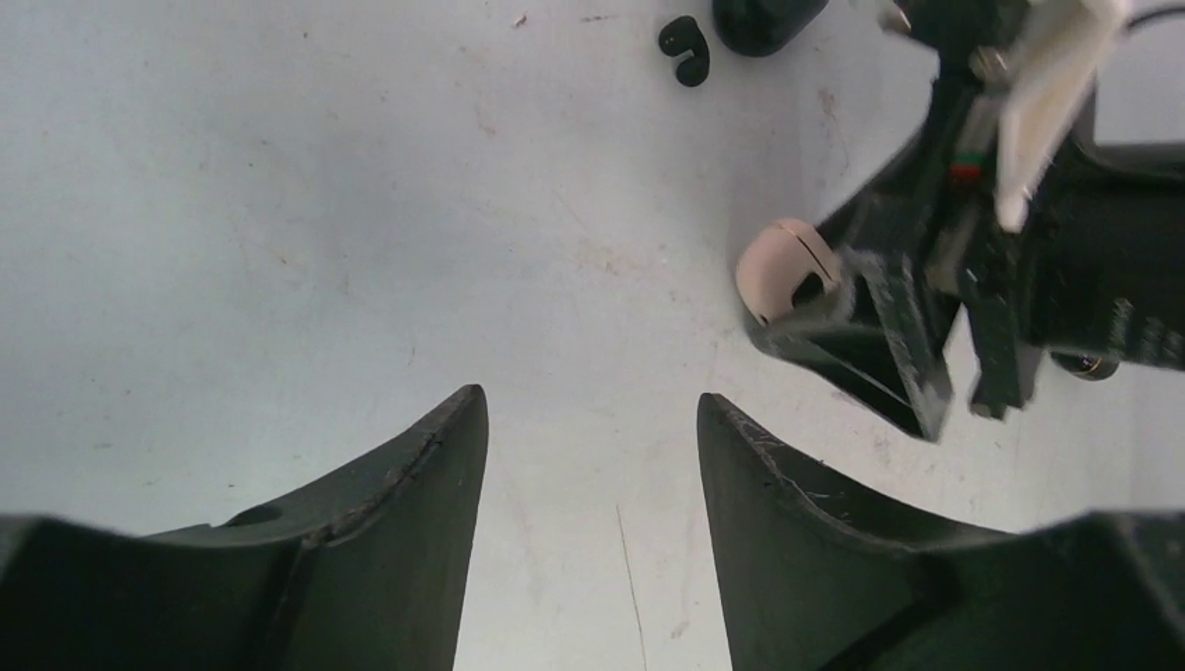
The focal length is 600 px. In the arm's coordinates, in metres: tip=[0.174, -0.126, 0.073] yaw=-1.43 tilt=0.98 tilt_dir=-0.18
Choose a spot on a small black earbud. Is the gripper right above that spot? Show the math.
Small black earbud: pixel (681, 38)
Going straight down, the gripper lands at: (503, 391)
Gap right in the image ≈ 0.070 m
Gap up in the image ≈ 0.140 m
Image right, in the arm's axes = (cos(yaw), sin(yaw)) = (cos(-1.43), sin(-1.43)) = (0.140, -0.990)
Image up, in the arm's axes = (-sin(yaw), cos(yaw)) = (0.990, 0.140)
Move = gap right · image right + gap up · image up = 0.070 · (0.140, -0.990) + 0.140 · (0.990, 0.140) = (0.148, -0.050) m
New position = tip + move = (0.174, -0.126) + (0.148, -0.050) = (0.322, -0.176) m
Distance to move = √(0.148² + (-0.050)²) = 0.156 m
Lined up (within 0.02 m)? 0.156 ≥ 0.02, so no
